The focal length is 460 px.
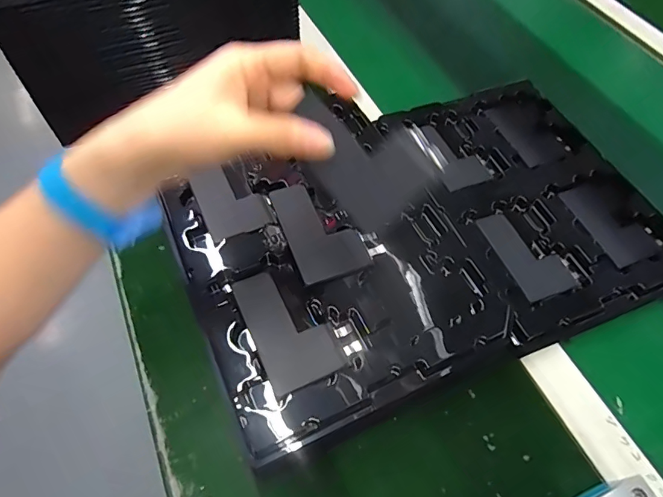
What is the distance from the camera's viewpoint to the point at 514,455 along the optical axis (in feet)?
1.17

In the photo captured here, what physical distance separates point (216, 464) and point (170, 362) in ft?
0.31

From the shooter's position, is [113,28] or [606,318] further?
[113,28]

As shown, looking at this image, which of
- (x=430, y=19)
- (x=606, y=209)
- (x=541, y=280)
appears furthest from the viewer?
(x=430, y=19)

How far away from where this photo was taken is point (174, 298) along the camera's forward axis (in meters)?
0.43

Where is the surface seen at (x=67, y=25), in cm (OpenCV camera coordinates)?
(-25.7, -21.7, 44.8)

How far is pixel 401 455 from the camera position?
0.35 metres

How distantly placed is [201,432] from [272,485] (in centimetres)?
7.0

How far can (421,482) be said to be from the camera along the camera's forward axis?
0.34 meters

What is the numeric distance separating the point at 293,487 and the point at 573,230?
340 mm

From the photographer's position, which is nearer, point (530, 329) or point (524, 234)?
point (530, 329)

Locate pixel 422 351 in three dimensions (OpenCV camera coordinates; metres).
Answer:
(0.063, 0.072, 0.321)

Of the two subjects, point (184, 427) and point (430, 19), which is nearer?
point (184, 427)

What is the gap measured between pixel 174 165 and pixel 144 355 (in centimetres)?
20.7

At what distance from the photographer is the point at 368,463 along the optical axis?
35.0 centimetres

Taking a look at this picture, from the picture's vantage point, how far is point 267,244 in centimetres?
37.1

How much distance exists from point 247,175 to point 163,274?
126 mm

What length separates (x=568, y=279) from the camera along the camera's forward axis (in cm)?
42.1

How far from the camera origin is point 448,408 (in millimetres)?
373

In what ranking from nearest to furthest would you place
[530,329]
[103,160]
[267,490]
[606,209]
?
[103,160] < [267,490] < [530,329] < [606,209]

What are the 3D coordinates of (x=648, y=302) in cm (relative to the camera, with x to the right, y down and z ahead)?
(29.1, 5.0, 42.4)

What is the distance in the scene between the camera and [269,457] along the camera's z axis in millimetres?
290

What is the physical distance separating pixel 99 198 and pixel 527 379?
0.35 m
